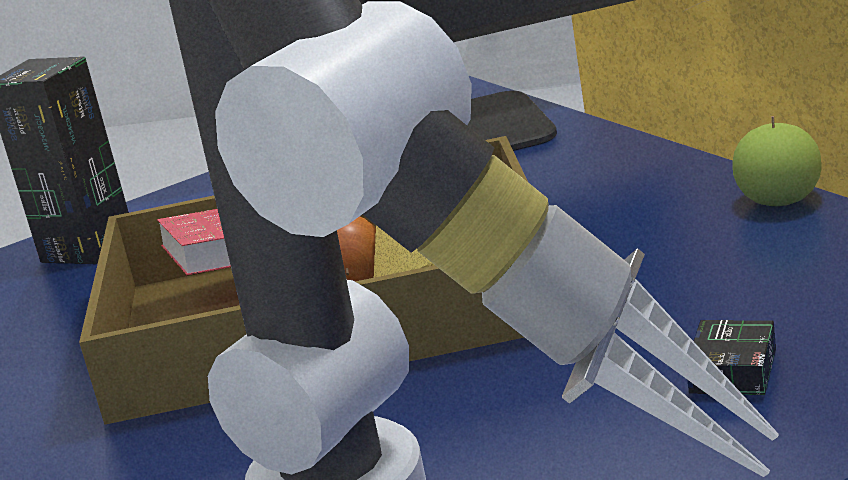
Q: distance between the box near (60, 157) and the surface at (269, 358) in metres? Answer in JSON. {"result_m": 0.60}
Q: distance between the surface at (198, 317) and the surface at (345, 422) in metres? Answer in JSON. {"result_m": 0.25}
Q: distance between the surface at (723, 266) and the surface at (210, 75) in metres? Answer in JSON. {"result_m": 0.55}
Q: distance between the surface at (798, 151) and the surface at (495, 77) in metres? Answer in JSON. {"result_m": 1.63}
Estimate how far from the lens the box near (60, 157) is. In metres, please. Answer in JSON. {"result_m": 1.44}
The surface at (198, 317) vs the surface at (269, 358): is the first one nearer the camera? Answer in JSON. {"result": false}
